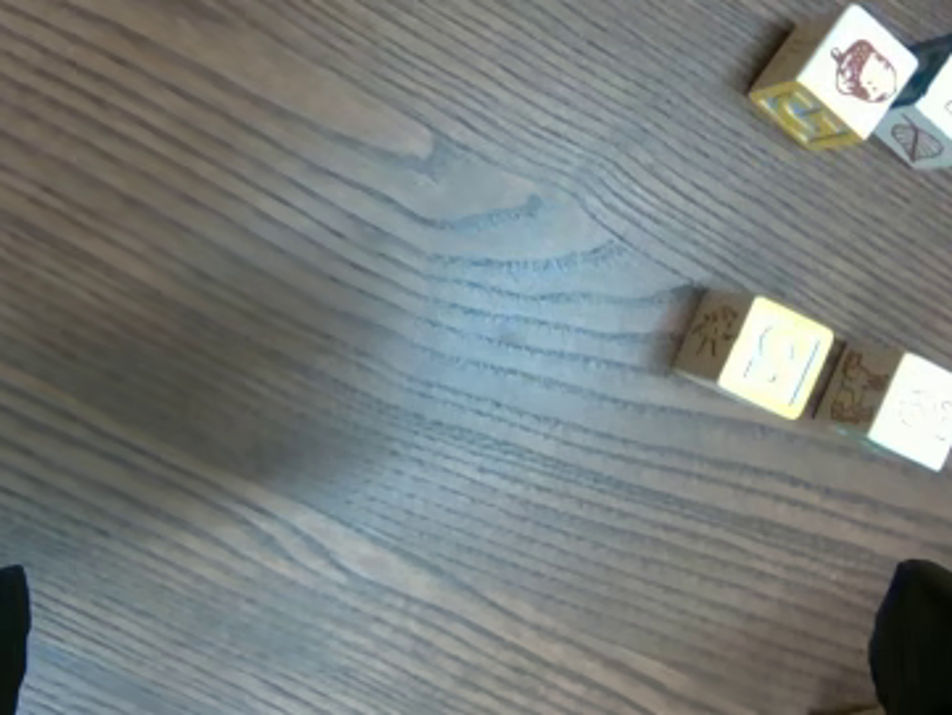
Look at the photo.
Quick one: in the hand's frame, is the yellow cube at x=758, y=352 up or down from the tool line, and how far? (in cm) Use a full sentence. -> In the gripper frame, the vertical correction needed to align with the yellow cube at x=758, y=352 is 5.5 cm down.
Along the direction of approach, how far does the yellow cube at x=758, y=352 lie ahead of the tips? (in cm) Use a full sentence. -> Along where the gripper points, the separation between its tips and the yellow cube at x=758, y=352 is 15.8 cm.
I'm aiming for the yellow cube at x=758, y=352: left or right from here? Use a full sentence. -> In the photo, the yellow cube at x=758, y=352 is found to the right of the gripper.
